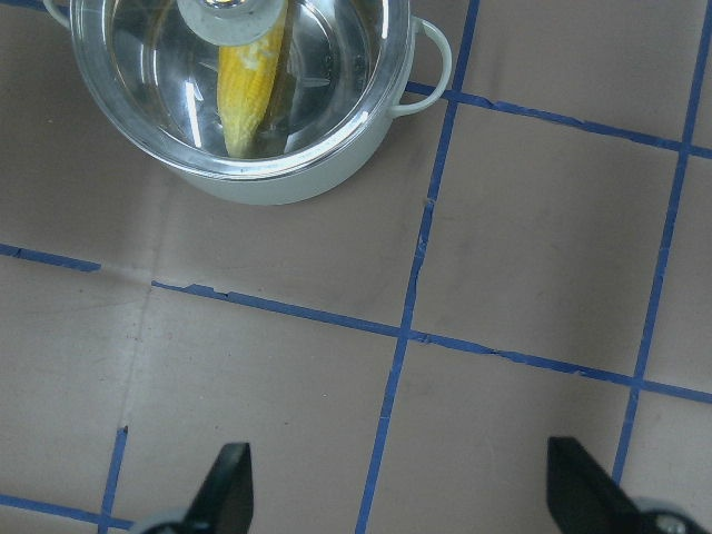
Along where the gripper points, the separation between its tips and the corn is 10.5 in.
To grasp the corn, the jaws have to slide left.
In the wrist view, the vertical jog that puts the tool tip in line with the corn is 7.4 in up.
